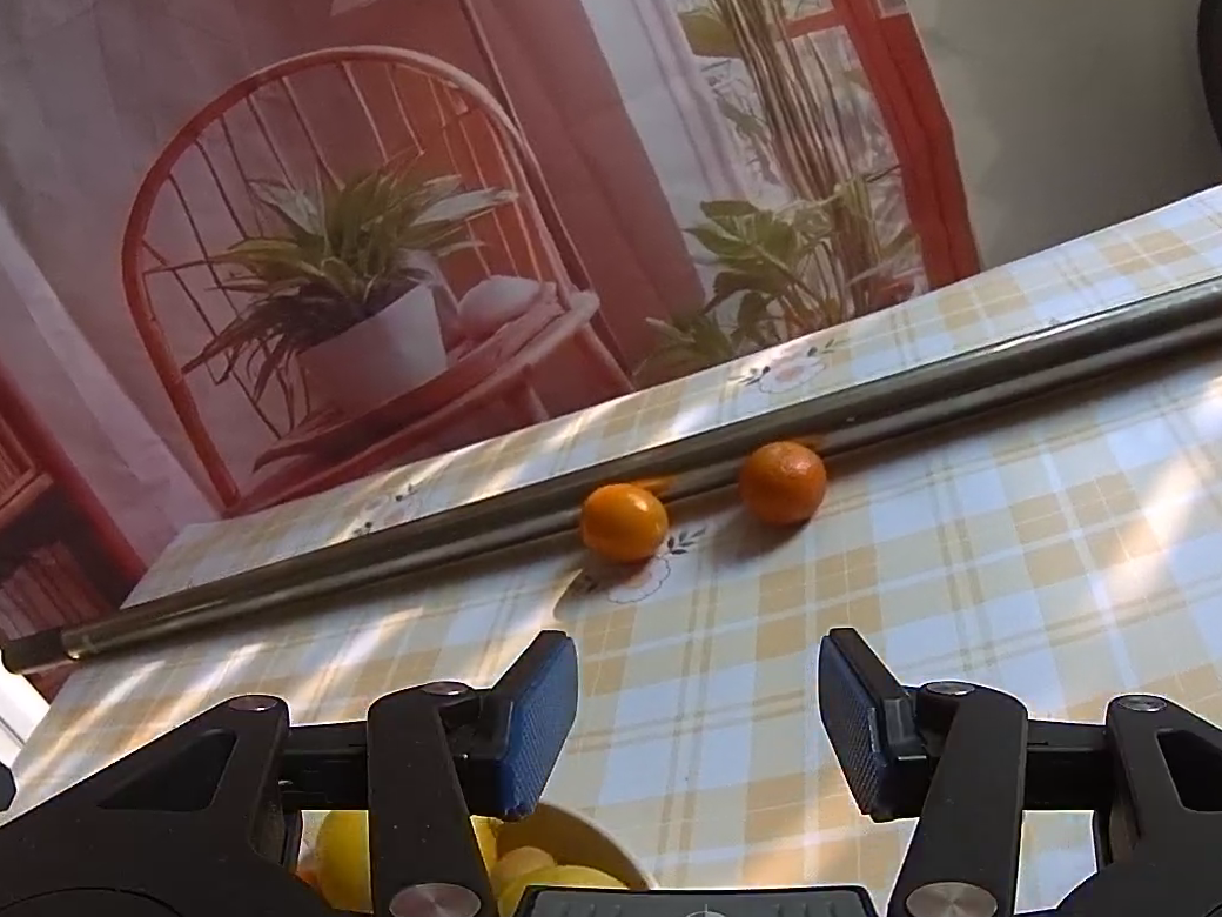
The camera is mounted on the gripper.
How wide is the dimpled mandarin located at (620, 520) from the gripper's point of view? 40 mm
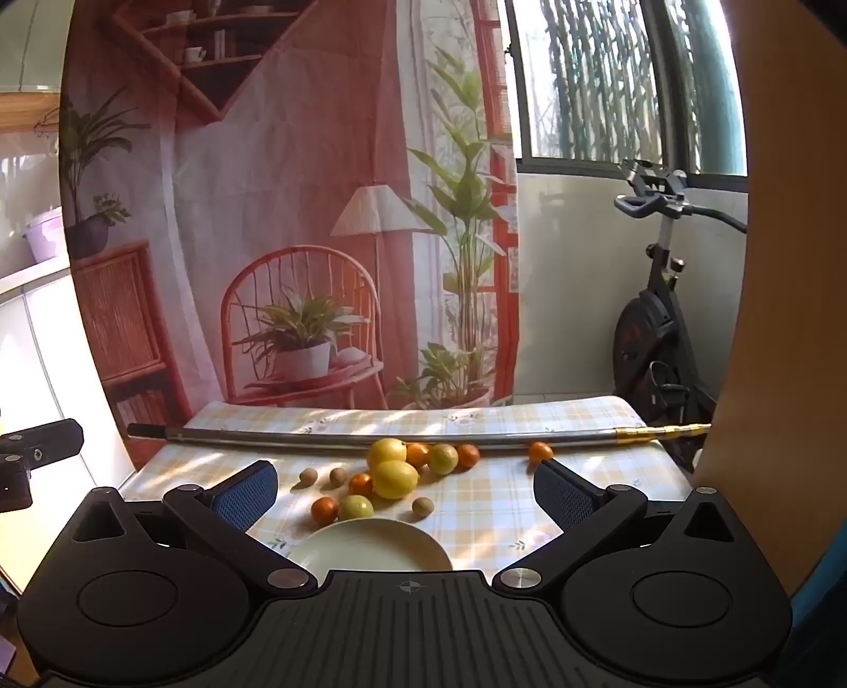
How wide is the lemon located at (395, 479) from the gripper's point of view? 62 mm
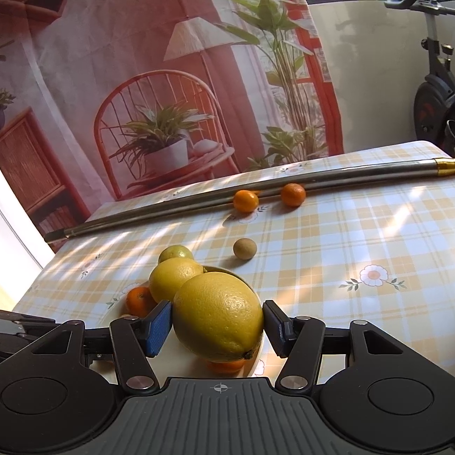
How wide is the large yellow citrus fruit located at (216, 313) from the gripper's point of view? 41 mm
